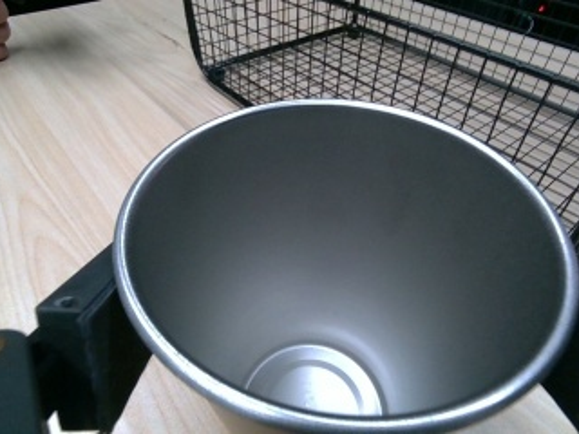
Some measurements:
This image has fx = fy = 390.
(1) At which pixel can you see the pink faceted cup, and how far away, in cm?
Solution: No pink faceted cup in this image
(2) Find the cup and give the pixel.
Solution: (341, 245)
